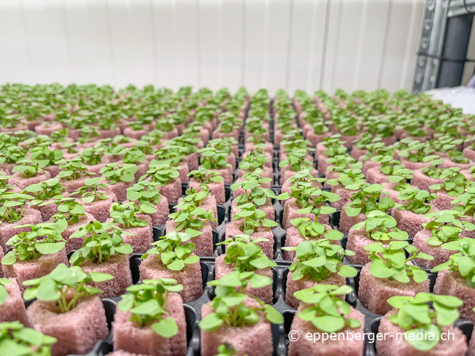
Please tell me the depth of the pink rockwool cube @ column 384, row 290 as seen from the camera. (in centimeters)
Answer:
Looks like 17.0 cm.
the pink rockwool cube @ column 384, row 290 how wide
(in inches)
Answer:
I'd say 1.0 in.
